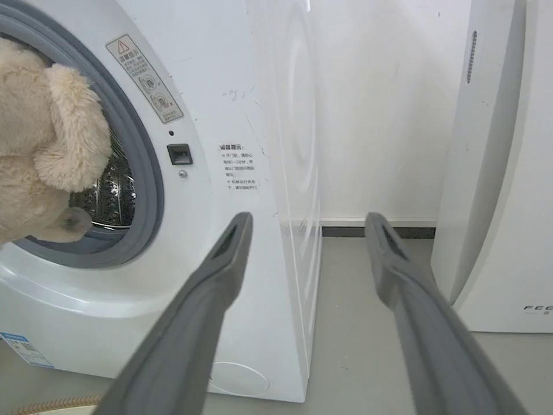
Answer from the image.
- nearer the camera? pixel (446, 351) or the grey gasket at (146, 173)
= pixel (446, 351)
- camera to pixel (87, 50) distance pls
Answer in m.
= 0.271
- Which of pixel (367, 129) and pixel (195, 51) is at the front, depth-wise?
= pixel (195, 51)
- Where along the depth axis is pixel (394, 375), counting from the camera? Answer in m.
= 0.533
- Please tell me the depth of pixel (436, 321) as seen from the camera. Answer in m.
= 0.065
